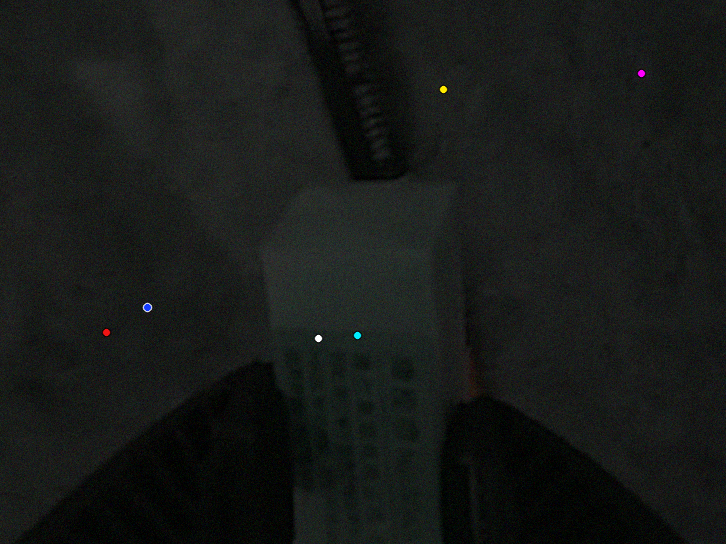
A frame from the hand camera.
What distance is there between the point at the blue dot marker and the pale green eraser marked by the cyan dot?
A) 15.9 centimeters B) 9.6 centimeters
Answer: B)
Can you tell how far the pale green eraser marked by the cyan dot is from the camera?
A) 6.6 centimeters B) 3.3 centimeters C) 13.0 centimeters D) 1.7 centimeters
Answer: C)
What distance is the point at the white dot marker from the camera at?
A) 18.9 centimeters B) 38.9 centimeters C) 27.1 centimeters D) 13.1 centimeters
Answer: D)
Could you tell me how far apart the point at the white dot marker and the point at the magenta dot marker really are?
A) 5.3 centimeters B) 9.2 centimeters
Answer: B)
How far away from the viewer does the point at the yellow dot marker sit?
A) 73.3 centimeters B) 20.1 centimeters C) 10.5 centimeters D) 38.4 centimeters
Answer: B)
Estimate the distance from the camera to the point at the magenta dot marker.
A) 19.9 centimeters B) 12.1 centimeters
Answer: A)
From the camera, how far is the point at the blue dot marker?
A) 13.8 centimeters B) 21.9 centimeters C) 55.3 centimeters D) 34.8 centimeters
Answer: B)
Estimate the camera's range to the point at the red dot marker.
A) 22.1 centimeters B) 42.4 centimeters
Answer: A)
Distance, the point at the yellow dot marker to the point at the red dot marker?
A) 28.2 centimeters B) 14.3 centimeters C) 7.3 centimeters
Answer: C)
